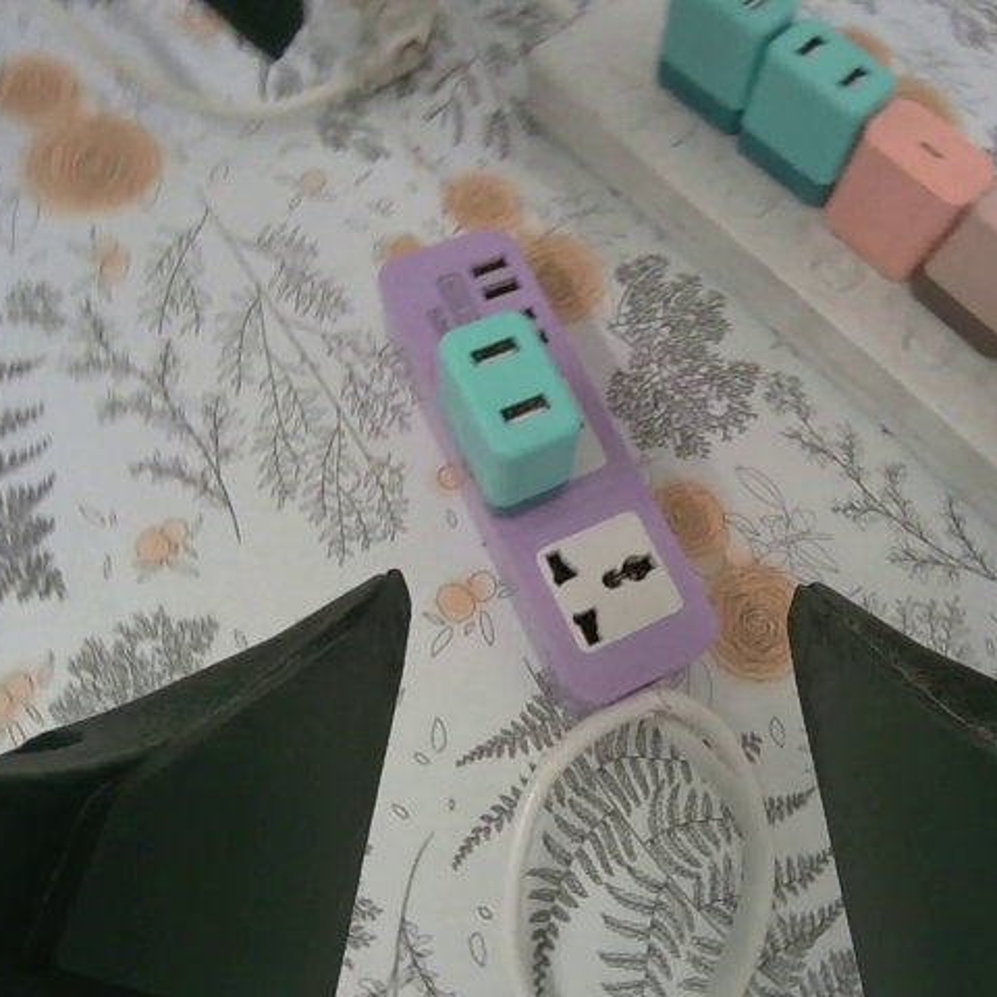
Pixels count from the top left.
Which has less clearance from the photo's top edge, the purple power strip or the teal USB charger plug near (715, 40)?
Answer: the teal USB charger plug
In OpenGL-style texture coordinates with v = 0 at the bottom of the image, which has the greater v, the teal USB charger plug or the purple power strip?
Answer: the teal USB charger plug
